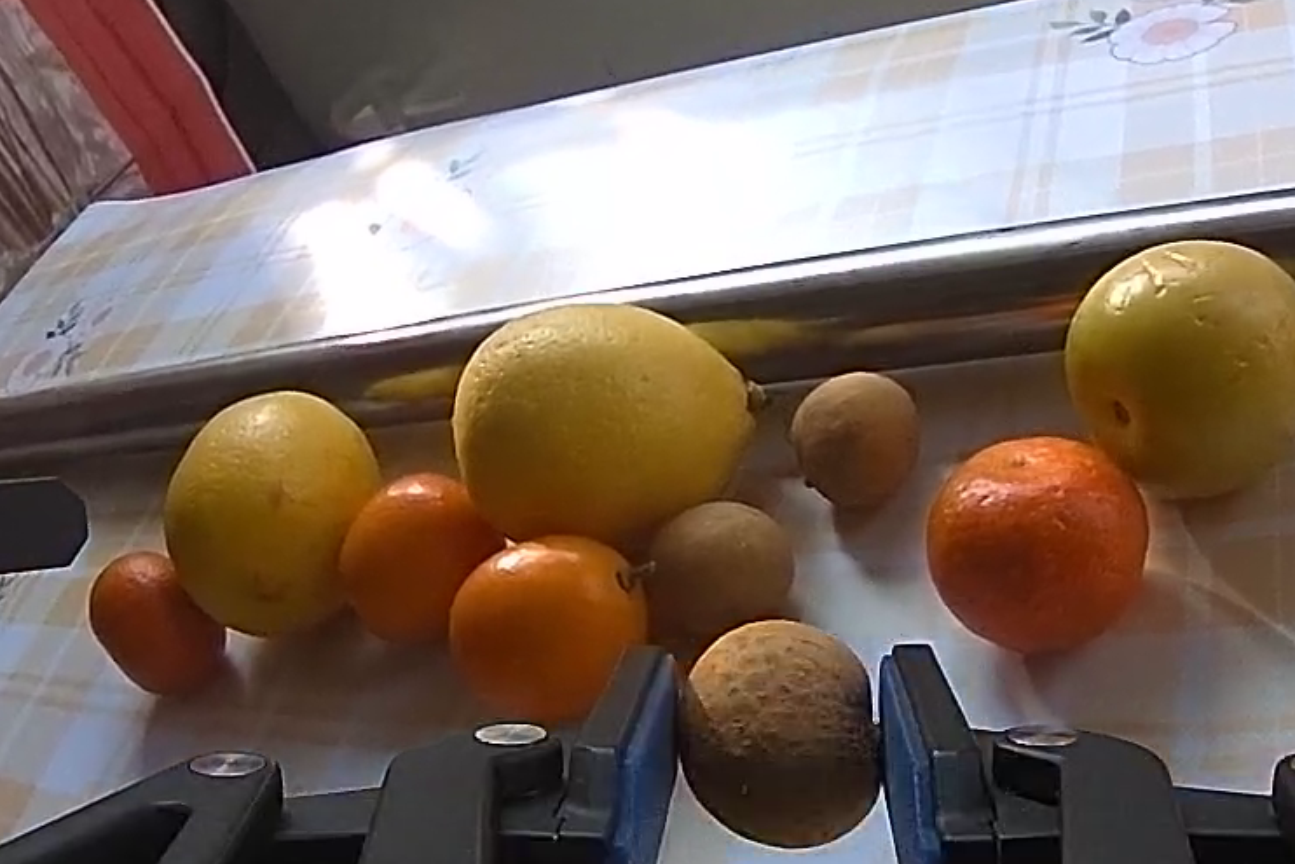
(1) Using the usual image convention with the origin at the top-left corner, which has a smaller row index: the bright orange mandarin at (1035, 543) or the round yellow fruit at (1192, 369)?
Solution: the round yellow fruit
(2) If a robot asked for the rightmost of the big pointed yellow lemon-like fruit at (599, 421) and the round yellow fruit at (1192, 369) picked the big pointed yellow lemon-like fruit at (599, 421), did it make a mistake?
Solution: yes
(3) In pixel coordinates where y counts downward from the top row, which of the round yellow fruit at (1192, 369) or the bright orange mandarin at (1035, 543) has the larger y value?
Solution: the bright orange mandarin
(4) Measuring each object's horizontal distance from the right edge of the image, which is farther, the big pointed yellow lemon-like fruit at (599, 421) or the bright orange mandarin at (1035, 543)?
Solution: the big pointed yellow lemon-like fruit
(5) Would a gripper entering from the right border of the photo reach the round yellow fruit at (1192, 369) sooner than one entering from the left border?
Solution: yes
